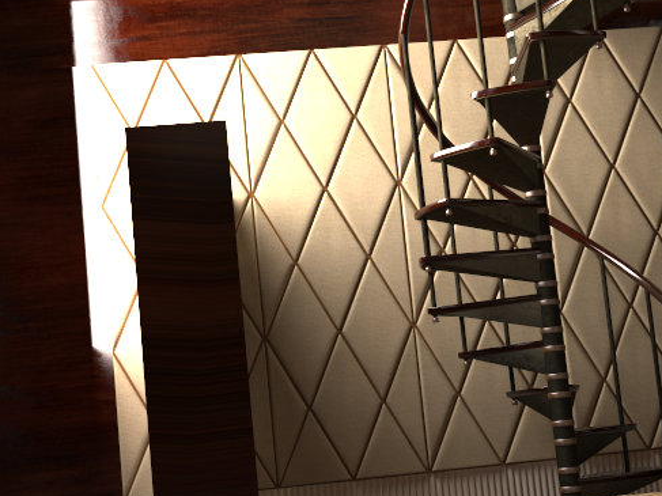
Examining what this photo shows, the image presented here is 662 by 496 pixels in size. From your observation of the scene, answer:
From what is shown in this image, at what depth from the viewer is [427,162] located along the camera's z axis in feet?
16.3

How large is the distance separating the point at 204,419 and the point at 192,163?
0.77 m

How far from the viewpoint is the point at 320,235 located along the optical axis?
16.0 ft

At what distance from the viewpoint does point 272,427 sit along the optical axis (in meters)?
4.77

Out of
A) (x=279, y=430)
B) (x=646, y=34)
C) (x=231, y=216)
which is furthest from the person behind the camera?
(x=646, y=34)

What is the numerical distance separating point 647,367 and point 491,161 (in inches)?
51.1

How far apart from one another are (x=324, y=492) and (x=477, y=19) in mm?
1932

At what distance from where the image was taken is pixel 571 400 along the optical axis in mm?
4428

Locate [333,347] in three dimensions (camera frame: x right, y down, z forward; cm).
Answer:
(1, 40, 483)

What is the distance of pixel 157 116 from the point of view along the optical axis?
4905 millimetres

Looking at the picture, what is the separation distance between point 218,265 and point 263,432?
1.33 meters

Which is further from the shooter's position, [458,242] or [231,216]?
[458,242]

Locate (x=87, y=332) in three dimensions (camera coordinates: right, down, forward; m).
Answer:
(-0.96, 0.33, 4.79)

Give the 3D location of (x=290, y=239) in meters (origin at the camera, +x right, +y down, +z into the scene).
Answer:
(-0.16, -0.03, 4.87)

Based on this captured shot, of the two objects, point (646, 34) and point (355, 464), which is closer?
point (355, 464)

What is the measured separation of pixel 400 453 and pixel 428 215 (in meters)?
1.05

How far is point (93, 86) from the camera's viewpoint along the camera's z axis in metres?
4.91

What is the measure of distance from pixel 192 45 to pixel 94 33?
41 cm

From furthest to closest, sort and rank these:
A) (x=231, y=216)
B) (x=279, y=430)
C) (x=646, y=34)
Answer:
(x=646, y=34)
(x=279, y=430)
(x=231, y=216)

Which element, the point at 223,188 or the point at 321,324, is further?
the point at 321,324

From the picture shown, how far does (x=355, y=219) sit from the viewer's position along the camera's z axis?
4904 mm

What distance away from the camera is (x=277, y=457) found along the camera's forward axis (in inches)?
186

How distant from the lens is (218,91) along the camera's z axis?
4.94 meters
